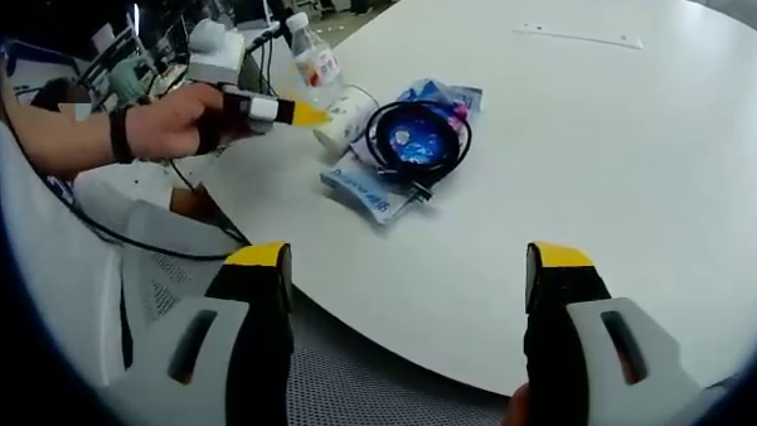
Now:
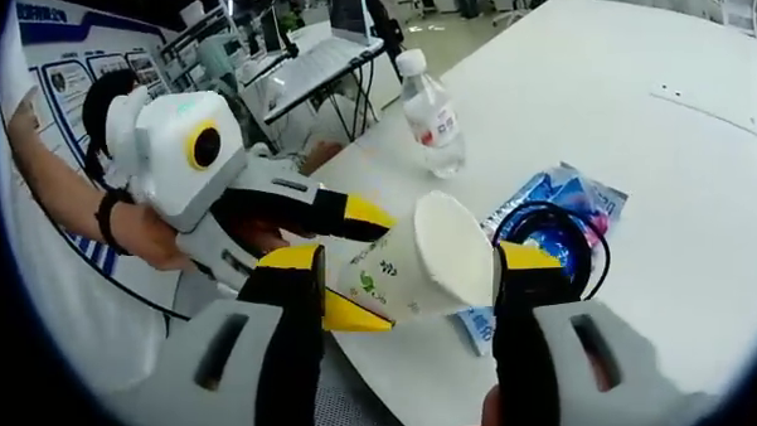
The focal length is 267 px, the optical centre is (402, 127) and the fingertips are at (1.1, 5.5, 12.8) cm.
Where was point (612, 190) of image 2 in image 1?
[468, 88]
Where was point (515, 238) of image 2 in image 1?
[383, 131]
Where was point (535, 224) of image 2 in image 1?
[398, 118]
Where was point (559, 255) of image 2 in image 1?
[430, 141]
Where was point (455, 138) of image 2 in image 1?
[336, 77]
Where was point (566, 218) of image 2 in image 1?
[422, 108]
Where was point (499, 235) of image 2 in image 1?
[371, 128]
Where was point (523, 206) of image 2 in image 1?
[386, 107]
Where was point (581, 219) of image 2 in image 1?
[441, 110]
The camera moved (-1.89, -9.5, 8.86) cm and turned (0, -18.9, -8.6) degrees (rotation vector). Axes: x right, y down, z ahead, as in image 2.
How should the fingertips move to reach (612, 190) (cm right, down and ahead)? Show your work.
Match in image 1: (468, 88)
Lens distortion: too large to triangulate
Depth ≈ 20.9 cm
Right of the camera ≈ 22.0 cm
Down from the camera ≈ 6.7 cm
Offset = (right, down, depth) − fingertips = (22.0, 6.7, 20.9) − (1.1, 5.5, 12.8) = (20.9, 1.2, 8.1) cm
Is that point where the fingertips would close? no
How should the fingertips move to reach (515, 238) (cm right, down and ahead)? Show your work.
Match in image 1: (383, 131)
Lens distortion: too large to triangulate
Depth ≈ 20.5 cm
Right of the camera ≈ 10.0 cm
Down from the camera ≈ 9.8 cm
Offset = (right, down, depth) − fingertips = (10.0, 9.8, 20.5) − (1.1, 5.5, 12.8) = (8.9, 4.3, 7.7) cm
Is that point where the fingertips would close? no
